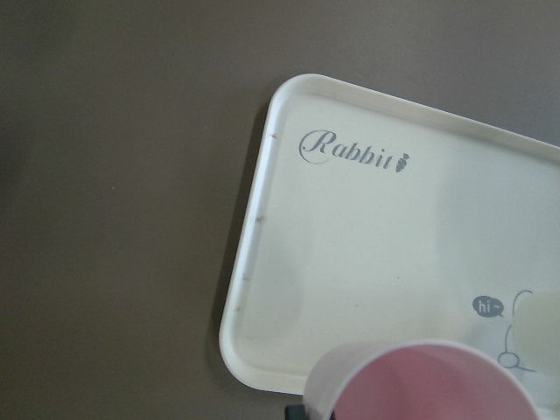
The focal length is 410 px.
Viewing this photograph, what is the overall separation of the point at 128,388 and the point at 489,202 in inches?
11.71

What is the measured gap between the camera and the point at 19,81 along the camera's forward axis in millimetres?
258

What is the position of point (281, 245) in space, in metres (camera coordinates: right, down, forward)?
(0.001, 0.023, 0.284)

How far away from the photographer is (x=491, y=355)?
311 millimetres

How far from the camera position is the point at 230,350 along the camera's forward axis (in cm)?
26.5

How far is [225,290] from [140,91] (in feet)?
0.478

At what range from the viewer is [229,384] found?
0.265 meters

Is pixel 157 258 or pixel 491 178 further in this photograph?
pixel 491 178

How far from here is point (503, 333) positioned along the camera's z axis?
12.45 inches

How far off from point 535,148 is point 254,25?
0.253 m

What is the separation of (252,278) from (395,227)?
0.377 feet

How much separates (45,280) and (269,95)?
0.191 metres

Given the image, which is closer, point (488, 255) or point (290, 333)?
point (290, 333)

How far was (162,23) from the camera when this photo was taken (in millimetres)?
284

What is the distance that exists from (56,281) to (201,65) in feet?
0.563

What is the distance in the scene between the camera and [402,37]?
33.0 centimetres

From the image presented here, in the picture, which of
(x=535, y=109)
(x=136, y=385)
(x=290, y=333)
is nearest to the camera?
(x=136, y=385)

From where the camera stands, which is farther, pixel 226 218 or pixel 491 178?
pixel 491 178

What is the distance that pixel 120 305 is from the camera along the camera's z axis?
0.256 metres

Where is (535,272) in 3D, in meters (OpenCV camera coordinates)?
(0.207, 0.049, 0.330)

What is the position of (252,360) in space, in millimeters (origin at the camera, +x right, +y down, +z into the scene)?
(-19, 98, 269)

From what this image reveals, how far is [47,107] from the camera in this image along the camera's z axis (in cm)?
26.0

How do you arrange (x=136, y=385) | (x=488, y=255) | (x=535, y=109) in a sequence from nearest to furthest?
(x=136, y=385) → (x=488, y=255) → (x=535, y=109)
